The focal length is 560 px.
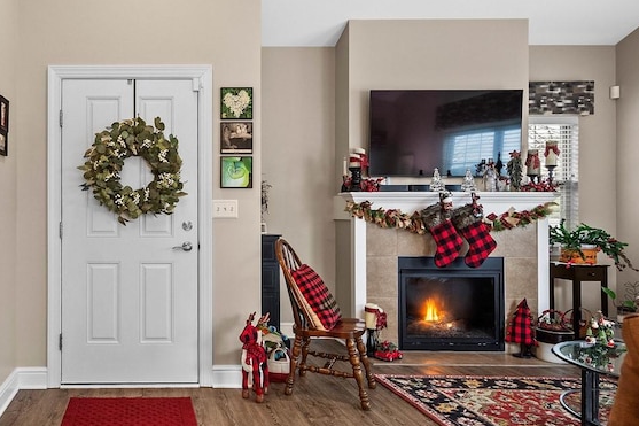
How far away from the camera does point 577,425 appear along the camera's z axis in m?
2.93

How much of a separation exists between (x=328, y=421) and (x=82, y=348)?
1.65 meters

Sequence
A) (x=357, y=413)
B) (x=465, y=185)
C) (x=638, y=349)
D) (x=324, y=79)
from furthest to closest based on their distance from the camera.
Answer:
1. (x=324, y=79)
2. (x=465, y=185)
3. (x=357, y=413)
4. (x=638, y=349)

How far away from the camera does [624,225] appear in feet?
18.1

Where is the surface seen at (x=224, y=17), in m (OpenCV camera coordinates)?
(-0.61, -1.25, 3.55)

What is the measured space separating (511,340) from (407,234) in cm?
117

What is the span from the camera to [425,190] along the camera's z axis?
15.1ft

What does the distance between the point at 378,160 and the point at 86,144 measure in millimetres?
2419

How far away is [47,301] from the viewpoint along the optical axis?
11.4ft

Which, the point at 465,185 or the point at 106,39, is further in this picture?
the point at 465,185

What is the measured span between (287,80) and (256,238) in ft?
7.59

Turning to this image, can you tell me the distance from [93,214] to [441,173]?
289 cm

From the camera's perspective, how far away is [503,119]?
16.0 ft

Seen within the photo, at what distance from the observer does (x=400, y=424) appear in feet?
9.72

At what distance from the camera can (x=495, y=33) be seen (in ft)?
16.2

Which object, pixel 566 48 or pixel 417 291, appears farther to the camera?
pixel 566 48

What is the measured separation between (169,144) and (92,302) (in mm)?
1115

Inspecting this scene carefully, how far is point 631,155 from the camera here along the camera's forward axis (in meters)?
5.41

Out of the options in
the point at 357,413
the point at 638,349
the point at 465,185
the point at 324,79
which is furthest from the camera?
the point at 324,79

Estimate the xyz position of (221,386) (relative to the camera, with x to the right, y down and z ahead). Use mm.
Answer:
(-618, 1096, 3549)

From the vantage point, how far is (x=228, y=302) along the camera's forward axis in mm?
3585

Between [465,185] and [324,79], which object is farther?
[324,79]

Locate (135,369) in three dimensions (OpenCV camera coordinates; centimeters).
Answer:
(-116, 99, 353)
